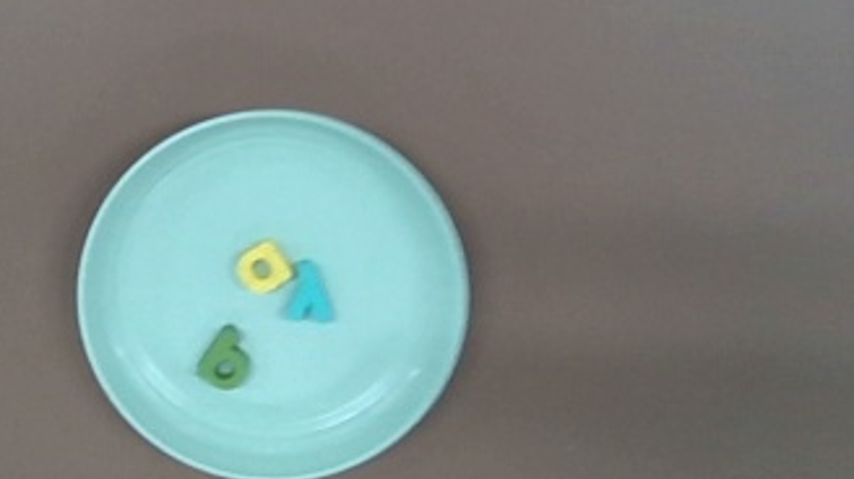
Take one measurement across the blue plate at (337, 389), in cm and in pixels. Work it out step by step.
Real span ≈ 19.9 cm
Edges: (79, 298), (467, 298)
Apparent span = 467 − 79 = 388 px
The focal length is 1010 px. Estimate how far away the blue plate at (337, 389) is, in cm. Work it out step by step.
Distance from the camera = focal length × real span / apparent span = 1010 × 19.9 / 388 = 51.8 cm
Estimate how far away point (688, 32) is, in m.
0.511
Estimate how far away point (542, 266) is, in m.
0.533
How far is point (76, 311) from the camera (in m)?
0.544
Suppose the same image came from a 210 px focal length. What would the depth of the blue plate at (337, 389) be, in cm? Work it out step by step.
Distance from the camera = focal length × real span / apparent span = 210 × 19.9 / 388 = 10.8 cm
